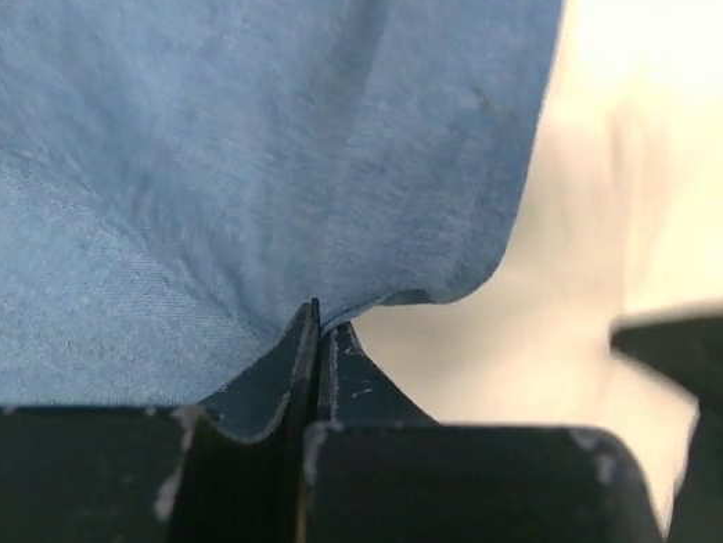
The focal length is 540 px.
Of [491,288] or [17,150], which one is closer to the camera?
[17,150]

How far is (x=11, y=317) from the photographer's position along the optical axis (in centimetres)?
18.8

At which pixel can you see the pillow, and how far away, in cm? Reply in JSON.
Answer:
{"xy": [628, 166], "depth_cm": 22.8}

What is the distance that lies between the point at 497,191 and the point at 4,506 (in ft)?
0.672

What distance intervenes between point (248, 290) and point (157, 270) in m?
0.034

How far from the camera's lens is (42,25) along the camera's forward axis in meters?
0.182

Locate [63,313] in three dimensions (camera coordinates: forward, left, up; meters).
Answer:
(0.190, 0.106, -0.015)

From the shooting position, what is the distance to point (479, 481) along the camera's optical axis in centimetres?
3.2

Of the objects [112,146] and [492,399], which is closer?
[112,146]

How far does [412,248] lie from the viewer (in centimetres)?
20.8

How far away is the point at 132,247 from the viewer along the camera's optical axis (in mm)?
196

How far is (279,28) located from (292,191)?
61 millimetres

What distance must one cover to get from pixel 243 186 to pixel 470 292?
99 mm

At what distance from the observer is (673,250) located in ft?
0.751

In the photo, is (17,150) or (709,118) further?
(709,118)

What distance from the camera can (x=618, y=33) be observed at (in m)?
0.223

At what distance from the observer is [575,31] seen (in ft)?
0.726

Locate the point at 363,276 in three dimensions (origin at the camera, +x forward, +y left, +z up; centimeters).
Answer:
(20.7, -0.1, -0.2)
